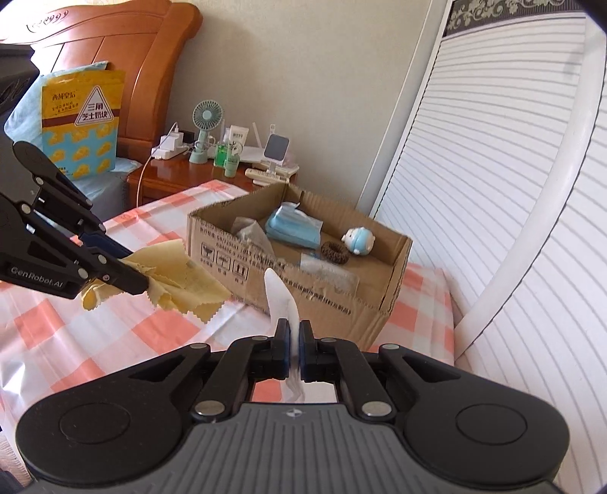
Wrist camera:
(1) Let me know the depth of the blue plush toy. Roughly is fine. Answer in a sentence.
Solution: In this image, the depth of the blue plush toy is roughly 449 mm.
(2) I'd like to know the width of the blue plush toy. Roughly is fine. Answer in a sentence.
Solution: To fit around the blue plush toy, the fingers should spread 50 mm.
(3) Which has the larger depth value, the green desk fan or the cardboard box? Answer in a sentence.
Solution: Seen from the camera, of the green desk fan and the cardboard box the further one is the green desk fan.
(4) Estimate the distance that separates the green desk fan seen at x=207, y=115 and the blue plush toy seen at x=359, y=239. Roughly is fine. Answer in a sentence.
Solution: Measured point to point, the green desk fan seen at x=207, y=115 and the blue plush toy seen at x=359, y=239 are 660 mm apart.
